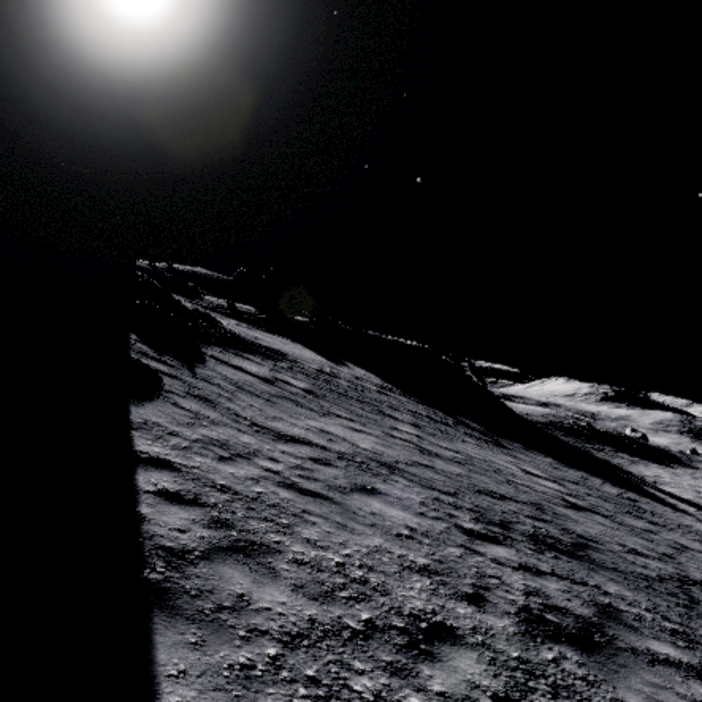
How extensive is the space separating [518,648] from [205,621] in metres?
3.59

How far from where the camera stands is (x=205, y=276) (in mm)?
59237

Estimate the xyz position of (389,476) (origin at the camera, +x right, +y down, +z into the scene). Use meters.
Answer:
(0.79, 2.69, 10.58)

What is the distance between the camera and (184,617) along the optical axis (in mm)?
3890

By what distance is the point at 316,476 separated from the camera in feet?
28.6

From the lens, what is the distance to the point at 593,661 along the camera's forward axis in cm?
583

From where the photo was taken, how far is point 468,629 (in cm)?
544

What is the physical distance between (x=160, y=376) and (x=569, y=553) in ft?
30.1

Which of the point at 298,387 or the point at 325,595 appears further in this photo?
the point at 298,387

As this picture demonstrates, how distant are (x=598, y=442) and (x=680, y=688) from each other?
5806cm

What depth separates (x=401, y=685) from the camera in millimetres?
4081

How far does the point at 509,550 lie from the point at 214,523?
557 cm

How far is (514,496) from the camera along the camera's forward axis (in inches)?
526

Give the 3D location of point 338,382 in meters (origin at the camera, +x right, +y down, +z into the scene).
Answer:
(-0.61, 1.55, 23.08)

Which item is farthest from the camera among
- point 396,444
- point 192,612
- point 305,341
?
point 305,341

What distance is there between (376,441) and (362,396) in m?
7.79

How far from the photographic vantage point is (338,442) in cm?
1179

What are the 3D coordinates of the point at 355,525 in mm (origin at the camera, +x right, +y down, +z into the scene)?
(60, 2562, 7201)

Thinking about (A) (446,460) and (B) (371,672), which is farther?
(A) (446,460)

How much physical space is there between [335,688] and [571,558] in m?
7.57

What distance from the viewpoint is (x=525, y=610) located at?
256 inches

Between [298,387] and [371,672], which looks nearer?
[371,672]

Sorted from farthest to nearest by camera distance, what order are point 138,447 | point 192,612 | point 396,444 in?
point 396,444 → point 138,447 → point 192,612
